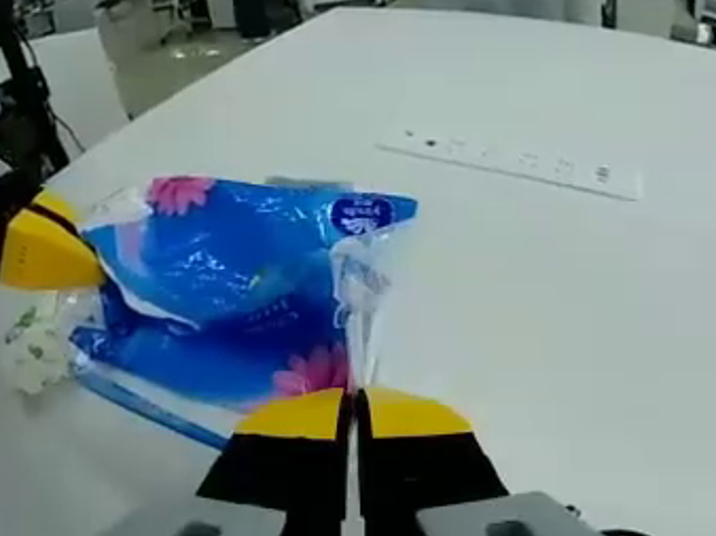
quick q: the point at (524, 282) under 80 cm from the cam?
Yes
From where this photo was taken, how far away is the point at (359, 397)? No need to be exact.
11 cm
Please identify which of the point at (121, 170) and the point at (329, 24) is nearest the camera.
The point at (121, 170)
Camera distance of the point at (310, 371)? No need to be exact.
14 cm
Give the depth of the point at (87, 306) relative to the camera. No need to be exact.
17 cm
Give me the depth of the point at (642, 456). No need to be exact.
22 cm
